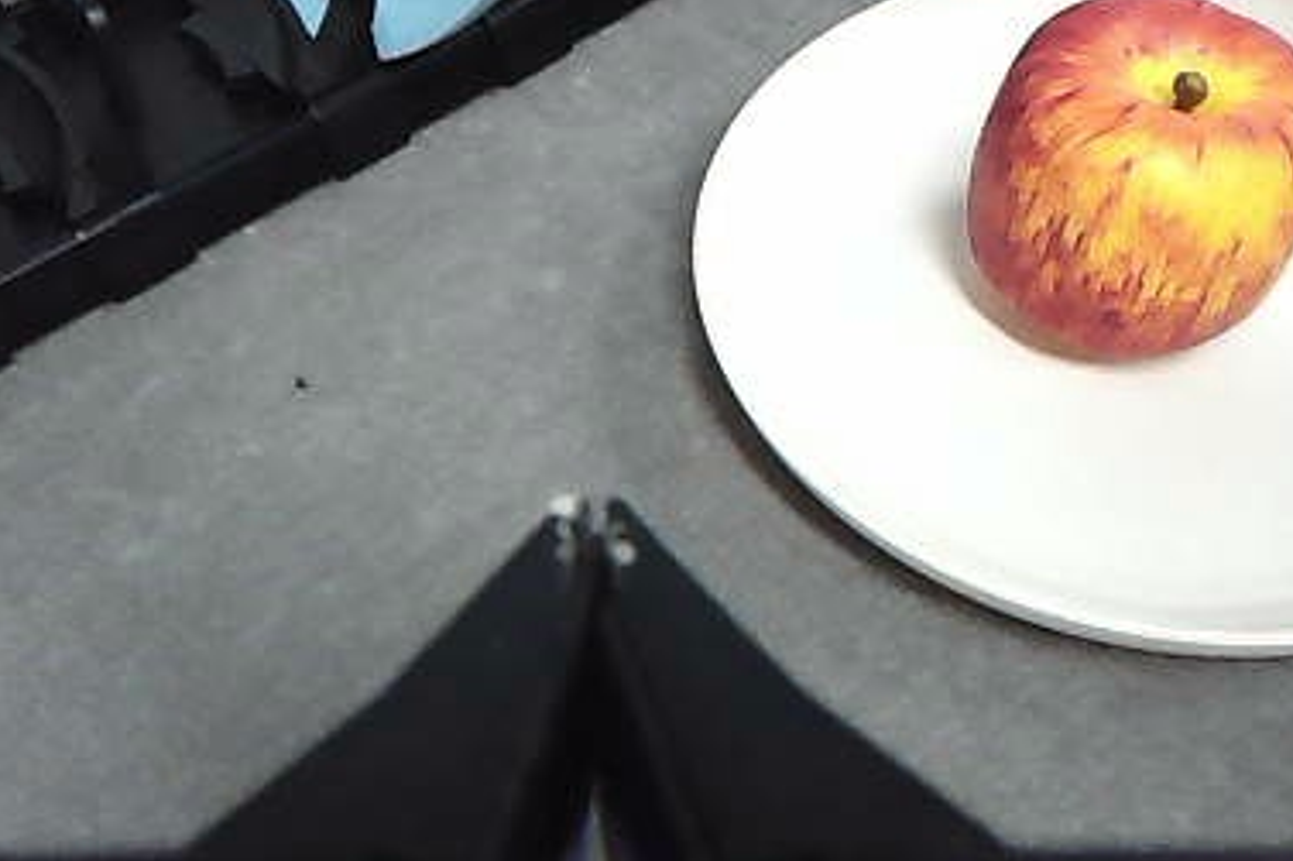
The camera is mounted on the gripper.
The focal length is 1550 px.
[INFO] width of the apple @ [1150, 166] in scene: 6.5 centimetres.
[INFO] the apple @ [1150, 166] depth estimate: 30.9 centimetres.
